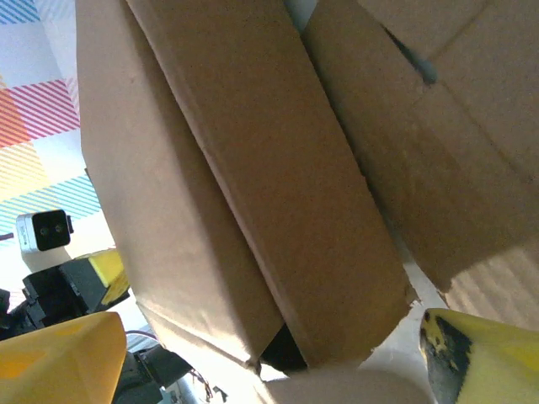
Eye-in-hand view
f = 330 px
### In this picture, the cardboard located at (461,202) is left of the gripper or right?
Right

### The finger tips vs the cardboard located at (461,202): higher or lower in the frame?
Lower

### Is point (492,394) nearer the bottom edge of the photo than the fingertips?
Yes

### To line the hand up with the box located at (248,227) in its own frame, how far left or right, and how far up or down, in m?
0.006 metres to the left; 0.027 metres up

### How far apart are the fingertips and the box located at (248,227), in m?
0.029 metres

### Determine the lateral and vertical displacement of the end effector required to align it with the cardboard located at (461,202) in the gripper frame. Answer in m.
0.060 metres to the right; 0.027 metres up

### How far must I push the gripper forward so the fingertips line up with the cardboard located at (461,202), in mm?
25 millimetres

